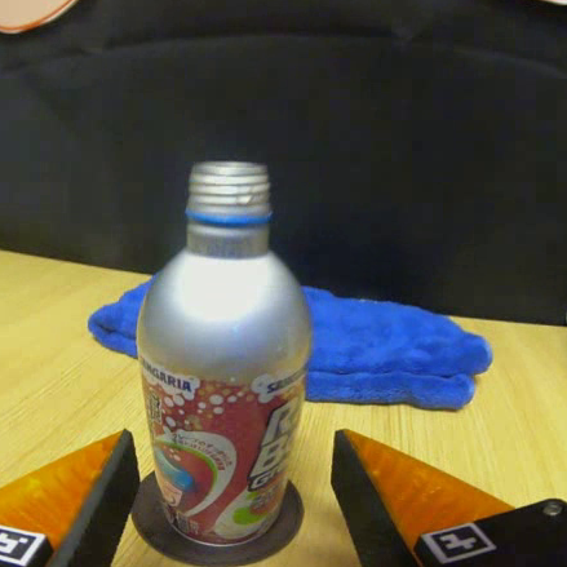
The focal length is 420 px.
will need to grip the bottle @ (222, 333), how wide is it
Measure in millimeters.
51 mm
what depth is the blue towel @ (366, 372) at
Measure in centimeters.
30.1 cm
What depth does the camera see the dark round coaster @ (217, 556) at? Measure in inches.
6.2 in
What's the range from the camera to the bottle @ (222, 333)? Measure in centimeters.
11.0 cm
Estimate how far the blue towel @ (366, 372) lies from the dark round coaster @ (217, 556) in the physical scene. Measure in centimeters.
19.3 cm
